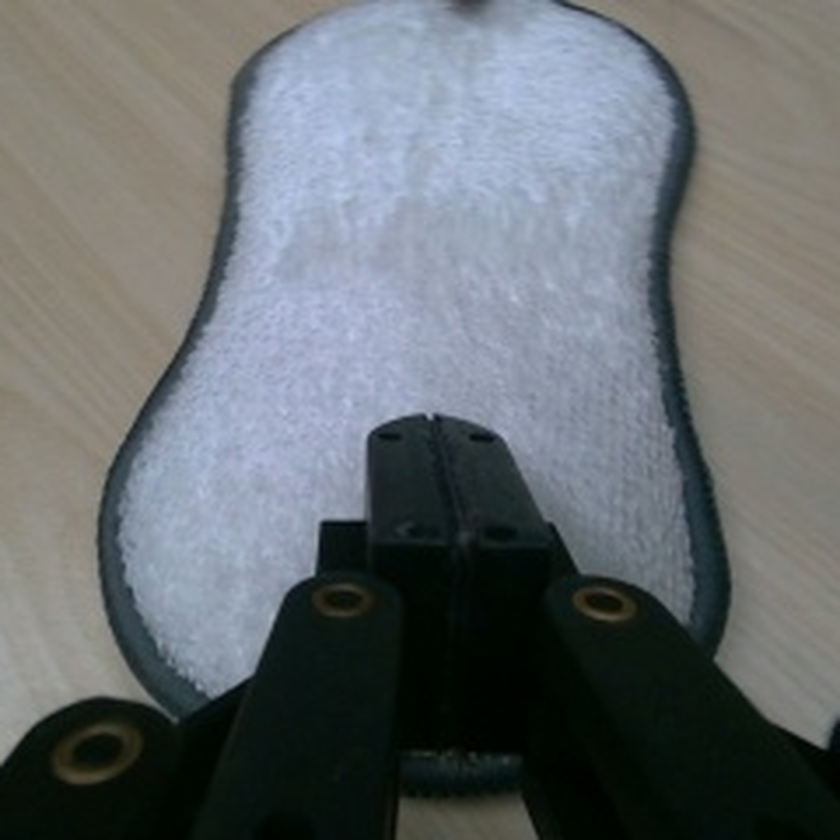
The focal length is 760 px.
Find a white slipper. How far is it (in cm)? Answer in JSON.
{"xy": [463, 131], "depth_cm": 16.7}
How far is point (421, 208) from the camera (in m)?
0.16
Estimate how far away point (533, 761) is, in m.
0.07
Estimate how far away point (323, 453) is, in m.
0.13
